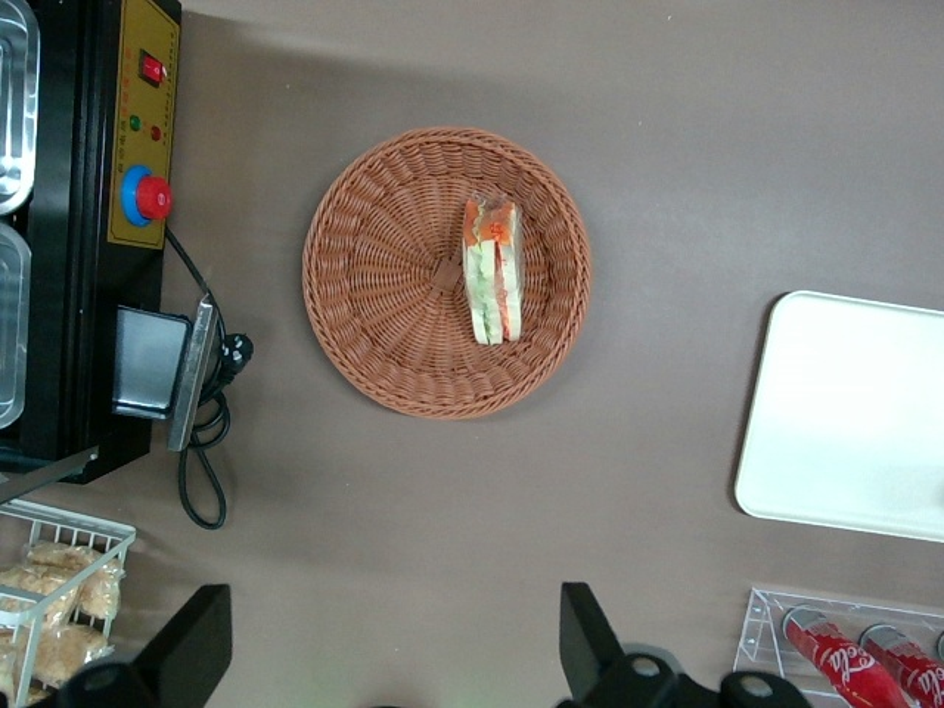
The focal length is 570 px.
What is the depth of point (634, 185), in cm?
62.2
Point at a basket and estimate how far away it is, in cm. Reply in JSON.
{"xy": [381, 261], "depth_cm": 61.2}
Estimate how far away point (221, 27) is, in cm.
59.5
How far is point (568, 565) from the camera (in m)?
0.671
